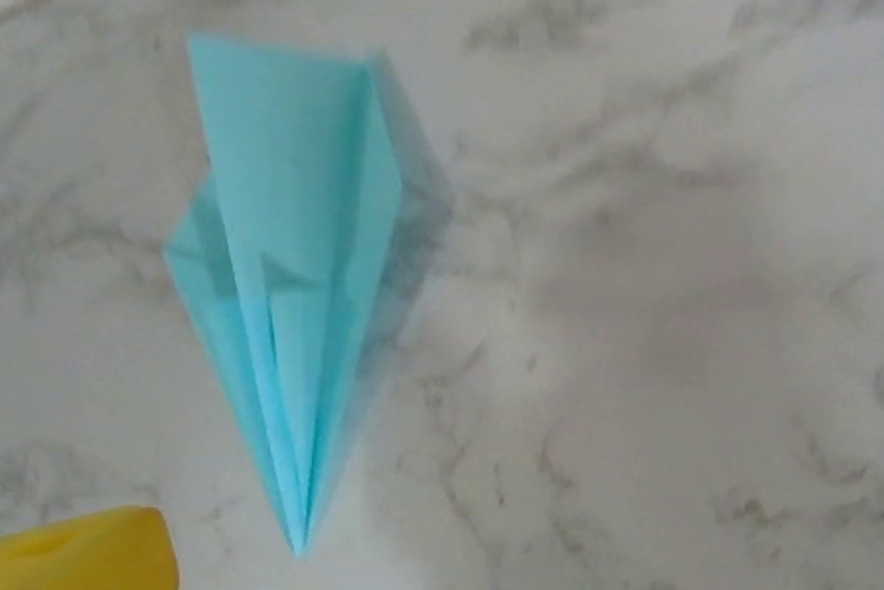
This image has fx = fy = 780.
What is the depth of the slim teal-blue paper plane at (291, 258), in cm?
31.5
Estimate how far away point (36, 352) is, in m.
0.390
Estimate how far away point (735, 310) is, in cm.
23.4
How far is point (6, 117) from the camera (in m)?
0.506
